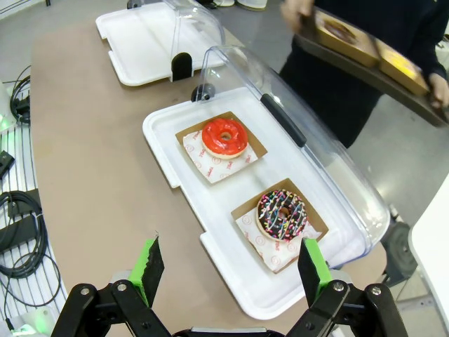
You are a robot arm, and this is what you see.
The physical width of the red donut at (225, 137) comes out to 9.0cm.
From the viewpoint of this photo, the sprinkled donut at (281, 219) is 42.7cm away.
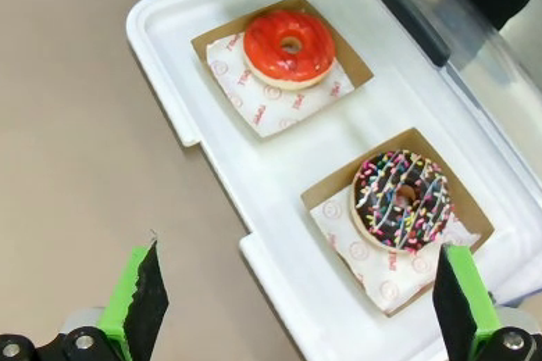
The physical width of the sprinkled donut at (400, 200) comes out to 9.2cm.
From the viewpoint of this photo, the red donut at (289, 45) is 50.7cm away.
